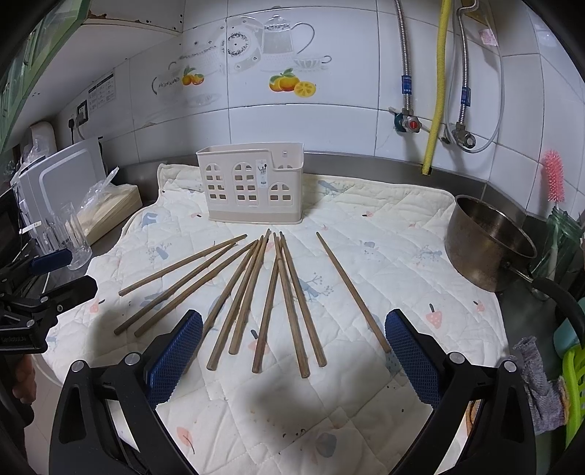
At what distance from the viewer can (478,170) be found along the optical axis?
0.39 m

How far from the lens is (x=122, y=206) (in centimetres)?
47.2

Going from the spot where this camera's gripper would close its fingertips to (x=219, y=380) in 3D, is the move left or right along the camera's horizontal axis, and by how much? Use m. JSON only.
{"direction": "left", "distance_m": 0.070}

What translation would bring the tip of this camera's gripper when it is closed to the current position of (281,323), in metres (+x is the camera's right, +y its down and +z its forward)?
(-0.012, 0.048, 0.112)

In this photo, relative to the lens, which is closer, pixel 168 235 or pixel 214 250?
pixel 214 250

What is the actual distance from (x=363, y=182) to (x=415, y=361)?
437 millimetres

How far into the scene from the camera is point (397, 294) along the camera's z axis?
270 mm

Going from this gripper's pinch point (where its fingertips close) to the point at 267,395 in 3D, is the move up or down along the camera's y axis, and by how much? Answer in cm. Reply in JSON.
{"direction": "down", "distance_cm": 9.7}

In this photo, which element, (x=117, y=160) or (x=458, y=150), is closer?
(x=458, y=150)

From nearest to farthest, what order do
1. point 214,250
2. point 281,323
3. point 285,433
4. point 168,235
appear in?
1. point 285,433
2. point 281,323
3. point 214,250
4. point 168,235

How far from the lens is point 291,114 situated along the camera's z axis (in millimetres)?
425

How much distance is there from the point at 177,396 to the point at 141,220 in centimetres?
41.7

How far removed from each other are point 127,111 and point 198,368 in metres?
0.71

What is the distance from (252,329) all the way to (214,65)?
1.787 feet

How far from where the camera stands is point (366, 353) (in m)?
0.20

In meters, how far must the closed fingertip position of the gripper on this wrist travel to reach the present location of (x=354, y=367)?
0.12

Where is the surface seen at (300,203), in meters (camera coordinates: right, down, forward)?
(0.016, -0.082, 0.408)

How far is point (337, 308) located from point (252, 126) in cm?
42.4

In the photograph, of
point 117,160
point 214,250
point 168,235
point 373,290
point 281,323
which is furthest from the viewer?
point 117,160

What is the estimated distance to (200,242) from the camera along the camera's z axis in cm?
37.9

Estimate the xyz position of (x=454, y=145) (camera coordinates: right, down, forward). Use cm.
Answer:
(37.4, -23.7, 37.6)

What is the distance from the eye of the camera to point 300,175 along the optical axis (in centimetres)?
37.3

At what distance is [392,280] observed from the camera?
0.958 feet

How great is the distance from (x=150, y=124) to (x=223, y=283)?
0.53 meters

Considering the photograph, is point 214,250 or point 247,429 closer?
point 247,429

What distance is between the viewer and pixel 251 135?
465mm

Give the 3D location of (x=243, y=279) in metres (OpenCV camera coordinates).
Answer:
(-0.065, 0.042, 0.297)
